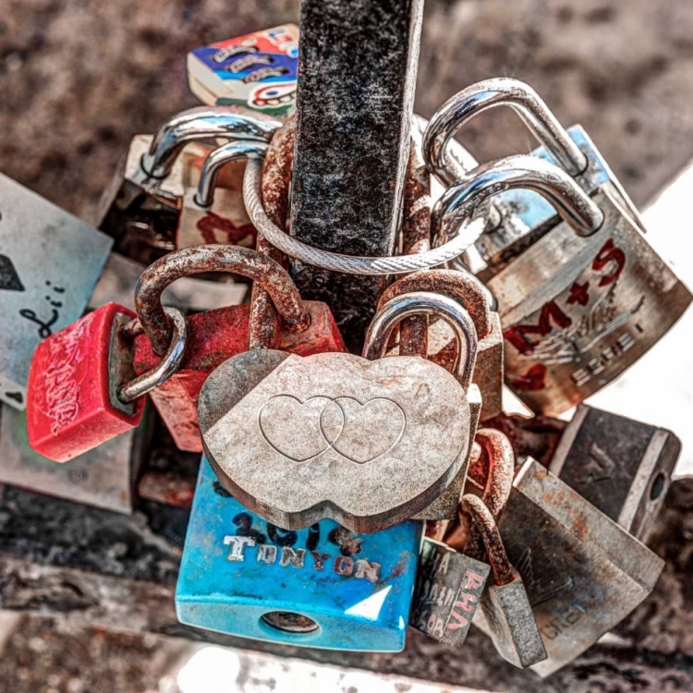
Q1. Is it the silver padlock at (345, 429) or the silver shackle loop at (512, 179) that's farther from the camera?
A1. The silver shackle loop, by depth.

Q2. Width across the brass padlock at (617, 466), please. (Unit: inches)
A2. roughly 1.3 inches

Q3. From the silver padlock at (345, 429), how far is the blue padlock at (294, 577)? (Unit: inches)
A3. Roughly 2.4 inches in a straight line.

